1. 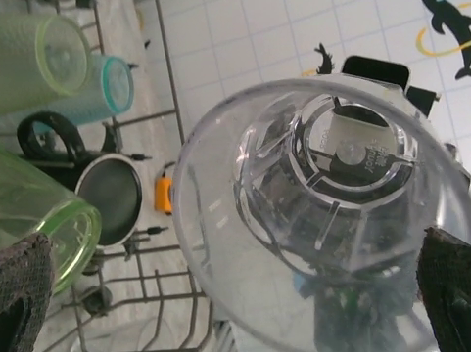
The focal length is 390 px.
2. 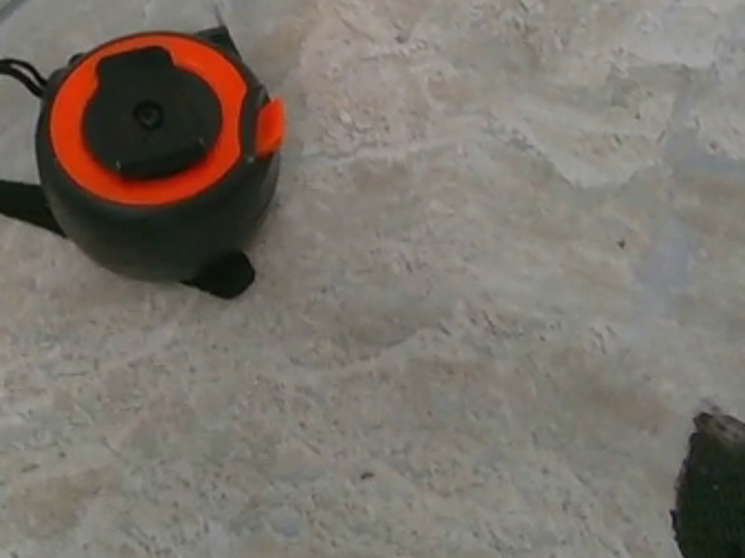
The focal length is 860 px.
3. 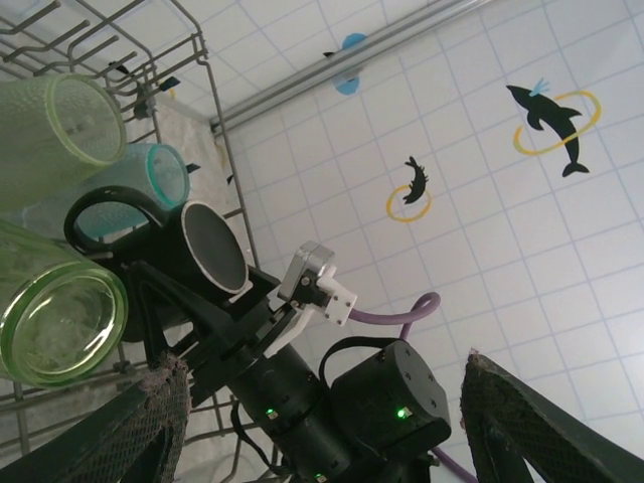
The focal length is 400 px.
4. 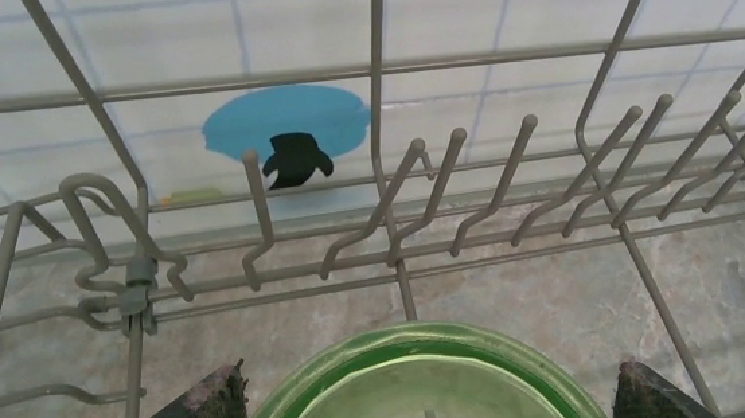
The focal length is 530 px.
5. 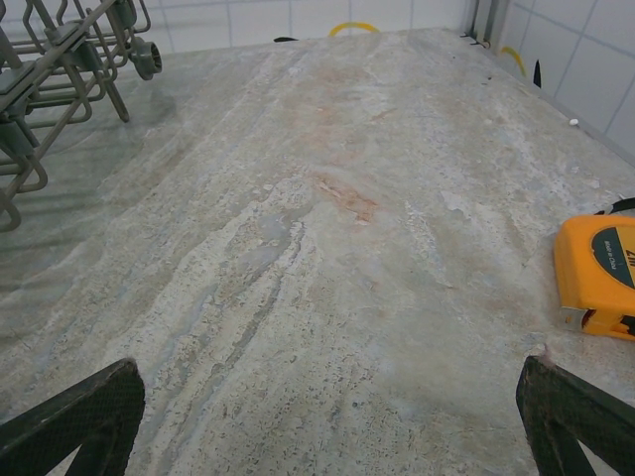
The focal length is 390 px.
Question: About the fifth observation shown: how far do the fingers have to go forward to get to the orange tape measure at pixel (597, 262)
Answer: About 7 cm.

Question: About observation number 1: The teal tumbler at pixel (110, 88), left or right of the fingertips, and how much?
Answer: Left: 11 cm.

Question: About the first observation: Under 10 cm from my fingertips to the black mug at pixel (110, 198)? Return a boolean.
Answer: False

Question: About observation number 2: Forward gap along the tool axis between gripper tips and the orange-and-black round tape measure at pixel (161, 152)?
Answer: About 9 cm.

